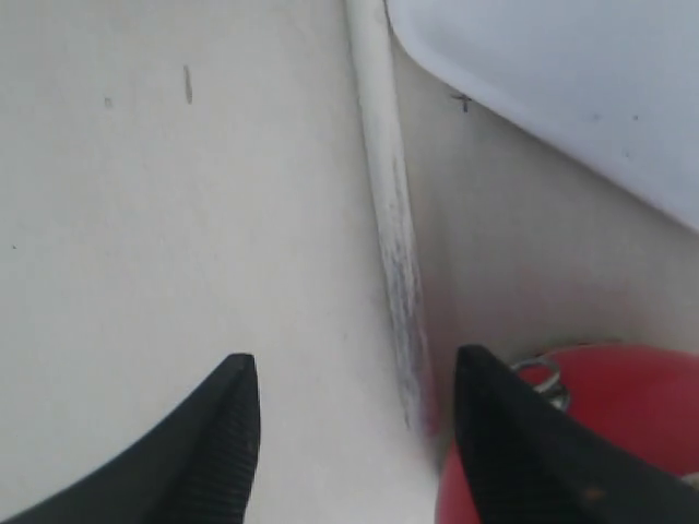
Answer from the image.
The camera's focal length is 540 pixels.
**Please determine how far apart the spot at pixel (73, 274) and the point at (390, 228) are. (Unit: centimetres) Number only.**
13.3

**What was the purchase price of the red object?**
The photo cannot show this.

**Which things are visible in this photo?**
The photo shows two dark gripper fingers, a long pale stick-like object, part of a smooth white object with a rounded corner, and part of a red object, all on or above a light surface with a few dark marks.

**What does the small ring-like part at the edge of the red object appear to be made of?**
It appears to be made of shiny metal.

**Would the spot at pixel (370, 418) be more than 38 cm from the camera in this shot? Yes or no?**
no

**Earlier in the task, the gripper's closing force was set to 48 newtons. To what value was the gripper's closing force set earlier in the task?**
48 newtons.

**Checking: how far is the point at (390, 228) from my camera right now, in centimetres? Number only.**
21.1

**What distance separates the spot at pixel (426, 192) from the spot at pixel (505, 346), in centimetres? Number only.**
7.3

